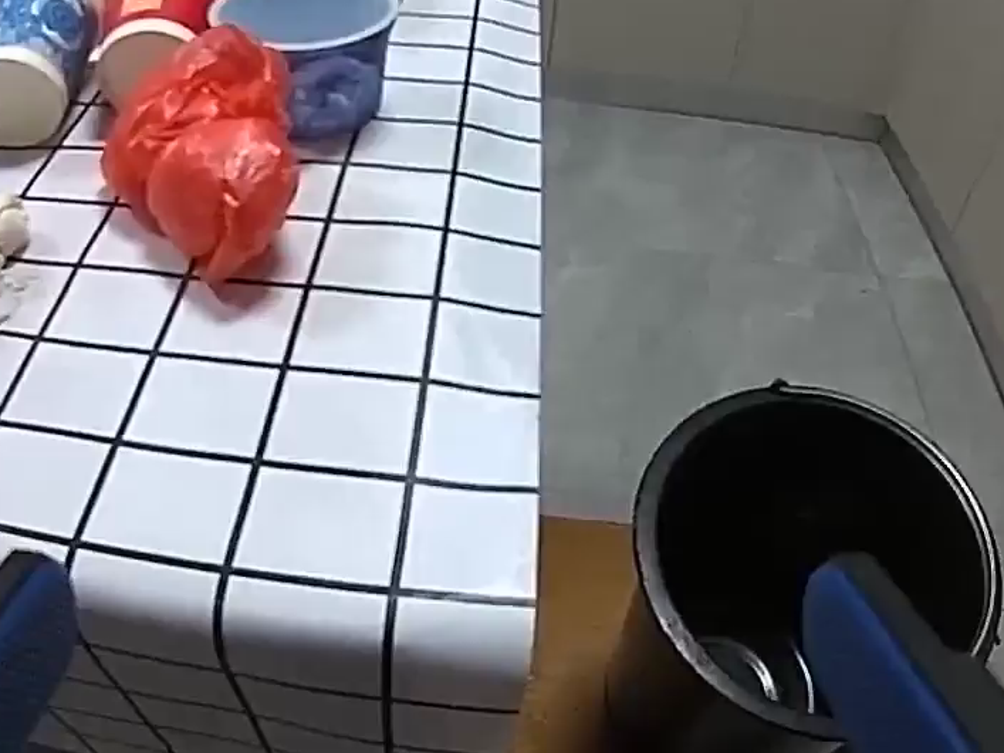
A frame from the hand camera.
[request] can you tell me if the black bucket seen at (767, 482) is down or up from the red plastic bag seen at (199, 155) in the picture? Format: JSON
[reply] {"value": "down"}
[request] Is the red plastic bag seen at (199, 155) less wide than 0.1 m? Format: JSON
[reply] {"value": true}
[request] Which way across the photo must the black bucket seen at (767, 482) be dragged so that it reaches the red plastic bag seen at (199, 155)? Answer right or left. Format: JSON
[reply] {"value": "left"}
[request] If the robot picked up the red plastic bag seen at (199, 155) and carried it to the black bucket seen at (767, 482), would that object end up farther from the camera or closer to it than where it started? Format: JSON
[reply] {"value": "farther"}
